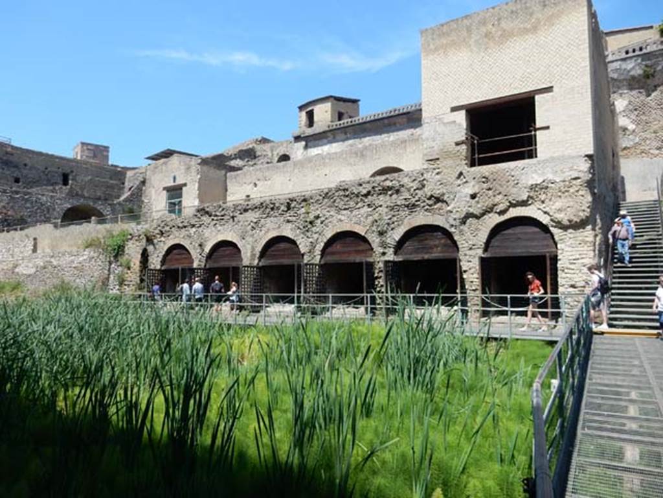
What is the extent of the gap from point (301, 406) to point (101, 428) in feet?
5.40

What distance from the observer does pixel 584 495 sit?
12.0 feet

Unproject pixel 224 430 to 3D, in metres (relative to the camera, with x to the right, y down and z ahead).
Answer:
(-0.73, 1.24, 3.46)

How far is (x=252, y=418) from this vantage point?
491 centimetres

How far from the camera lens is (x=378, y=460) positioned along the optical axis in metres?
3.90

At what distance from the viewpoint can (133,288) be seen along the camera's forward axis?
21109mm

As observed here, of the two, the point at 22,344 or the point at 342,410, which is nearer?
the point at 342,410

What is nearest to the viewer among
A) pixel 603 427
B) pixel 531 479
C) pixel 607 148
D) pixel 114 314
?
pixel 531 479

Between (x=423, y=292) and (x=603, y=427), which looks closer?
(x=603, y=427)

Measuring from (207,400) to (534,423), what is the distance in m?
2.16

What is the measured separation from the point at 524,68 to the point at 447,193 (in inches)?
146

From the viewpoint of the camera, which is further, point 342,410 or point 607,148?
point 607,148

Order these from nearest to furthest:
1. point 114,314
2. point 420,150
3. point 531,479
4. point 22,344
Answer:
point 531,479 → point 22,344 → point 114,314 → point 420,150

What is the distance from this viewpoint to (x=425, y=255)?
13.6 metres

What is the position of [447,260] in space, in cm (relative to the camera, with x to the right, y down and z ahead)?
(371, 36, 1620)

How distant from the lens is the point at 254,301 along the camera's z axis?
17031mm

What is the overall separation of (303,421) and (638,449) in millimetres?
2934

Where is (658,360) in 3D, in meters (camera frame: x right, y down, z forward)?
(4.61, 1.58, 7.12)

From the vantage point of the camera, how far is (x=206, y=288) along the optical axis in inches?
738

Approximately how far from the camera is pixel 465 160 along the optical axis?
536 inches

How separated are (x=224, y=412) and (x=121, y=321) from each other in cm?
295

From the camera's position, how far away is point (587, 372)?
6660mm

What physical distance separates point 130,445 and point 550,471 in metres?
2.93
